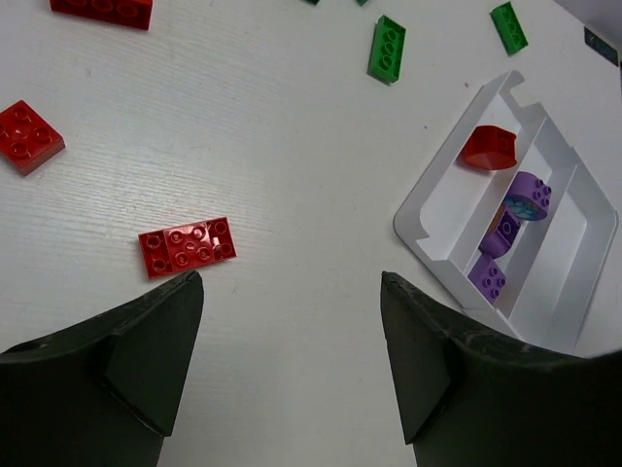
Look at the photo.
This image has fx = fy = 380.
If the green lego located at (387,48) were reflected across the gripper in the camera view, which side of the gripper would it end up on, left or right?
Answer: left
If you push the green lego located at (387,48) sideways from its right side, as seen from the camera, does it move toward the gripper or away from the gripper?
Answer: toward the gripper
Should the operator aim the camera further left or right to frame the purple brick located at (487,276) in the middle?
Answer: right
